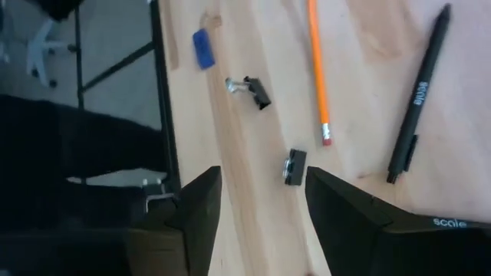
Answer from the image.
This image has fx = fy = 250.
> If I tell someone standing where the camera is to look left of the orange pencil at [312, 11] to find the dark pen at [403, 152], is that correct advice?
no
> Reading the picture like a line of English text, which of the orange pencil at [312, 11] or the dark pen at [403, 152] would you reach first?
the orange pencil
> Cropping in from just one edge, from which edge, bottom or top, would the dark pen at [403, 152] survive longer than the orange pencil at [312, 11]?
top
